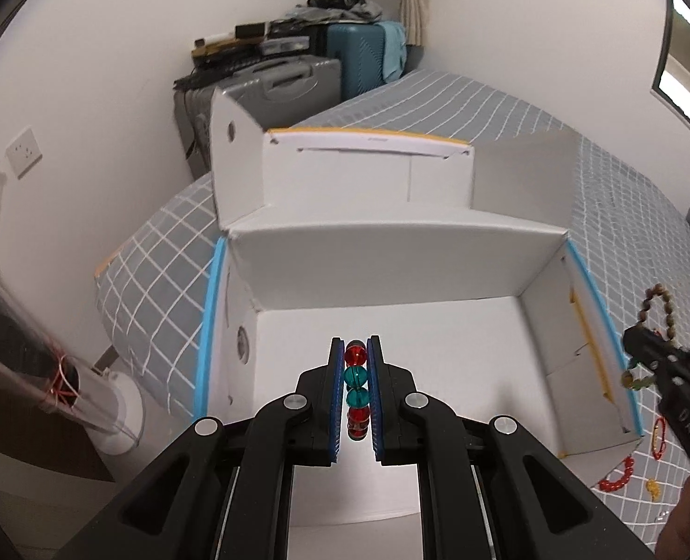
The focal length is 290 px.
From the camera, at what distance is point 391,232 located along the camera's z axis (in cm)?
22.1

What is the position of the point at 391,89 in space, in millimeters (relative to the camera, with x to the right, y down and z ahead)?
(146, -628, 781)

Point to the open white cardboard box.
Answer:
(392, 258)

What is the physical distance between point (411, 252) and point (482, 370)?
15.3 cm

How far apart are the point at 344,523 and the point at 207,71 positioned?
0.851m

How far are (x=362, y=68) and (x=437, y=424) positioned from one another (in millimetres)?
993

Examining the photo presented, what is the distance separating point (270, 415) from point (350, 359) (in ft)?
0.175

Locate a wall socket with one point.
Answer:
(24, 150)

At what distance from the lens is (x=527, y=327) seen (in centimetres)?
30.1

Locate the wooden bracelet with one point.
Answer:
(658, 309)

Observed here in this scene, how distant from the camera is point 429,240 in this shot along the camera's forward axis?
232 mm

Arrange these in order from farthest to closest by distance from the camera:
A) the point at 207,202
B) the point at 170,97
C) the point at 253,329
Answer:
the point at 170,97
the point at 207,202
the point at 253,329

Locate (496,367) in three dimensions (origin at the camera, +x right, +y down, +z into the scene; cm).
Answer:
(16.6, 9.6, 27.2)

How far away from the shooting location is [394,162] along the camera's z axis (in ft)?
1.358

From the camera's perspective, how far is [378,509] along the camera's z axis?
0.190 meters

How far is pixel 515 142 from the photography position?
0.312 m

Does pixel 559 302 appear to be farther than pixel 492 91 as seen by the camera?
No

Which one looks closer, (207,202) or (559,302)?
(559,302)

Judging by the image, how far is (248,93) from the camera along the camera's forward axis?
51.5cm

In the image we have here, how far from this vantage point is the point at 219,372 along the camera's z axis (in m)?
0.163
